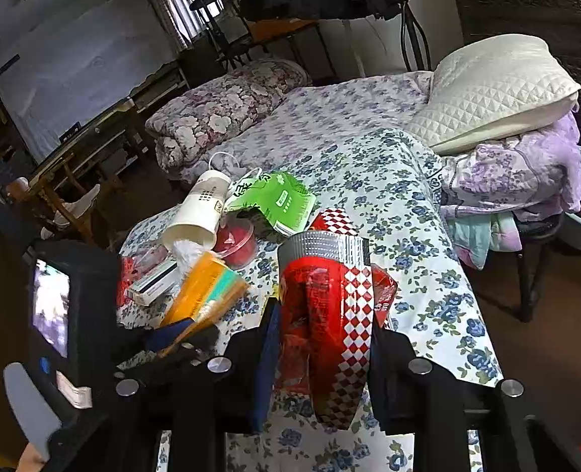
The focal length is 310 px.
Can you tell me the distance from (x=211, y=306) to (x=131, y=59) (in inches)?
137.14

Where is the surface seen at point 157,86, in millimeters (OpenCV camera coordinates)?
(-1550, -1664, 2996)

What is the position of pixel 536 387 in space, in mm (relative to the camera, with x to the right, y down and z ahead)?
(517, 335, 447)

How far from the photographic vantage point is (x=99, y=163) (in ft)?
7.928

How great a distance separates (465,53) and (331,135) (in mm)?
495

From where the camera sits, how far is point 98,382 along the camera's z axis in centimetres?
12.1

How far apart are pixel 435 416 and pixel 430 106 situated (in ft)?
2.035

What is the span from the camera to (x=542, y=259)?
0.637 m

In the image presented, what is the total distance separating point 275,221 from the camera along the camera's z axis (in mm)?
301

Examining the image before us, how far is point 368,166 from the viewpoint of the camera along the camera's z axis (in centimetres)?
36.5

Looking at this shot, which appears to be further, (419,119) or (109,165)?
(109,165)

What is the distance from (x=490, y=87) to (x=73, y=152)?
6.711 feet

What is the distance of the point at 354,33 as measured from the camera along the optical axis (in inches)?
50.69

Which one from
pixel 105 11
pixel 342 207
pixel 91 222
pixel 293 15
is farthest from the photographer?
pixel 105 11

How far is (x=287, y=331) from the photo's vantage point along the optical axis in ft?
0.325

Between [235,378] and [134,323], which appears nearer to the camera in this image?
[235,378]

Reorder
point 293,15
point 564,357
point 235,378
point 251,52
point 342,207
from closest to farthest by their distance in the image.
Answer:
1. point 235,378
2. point 342,207
3. point 564,357
4. point 293,15
5. point 251,52

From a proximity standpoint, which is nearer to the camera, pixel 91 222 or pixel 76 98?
pixel 91 222

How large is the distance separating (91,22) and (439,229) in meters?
3.731

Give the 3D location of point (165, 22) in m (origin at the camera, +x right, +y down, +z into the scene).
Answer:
(-1.387, -2.229, 2.518)

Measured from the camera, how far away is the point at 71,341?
0.373ft

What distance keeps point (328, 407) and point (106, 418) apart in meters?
0.068

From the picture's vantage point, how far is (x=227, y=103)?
4.279ft
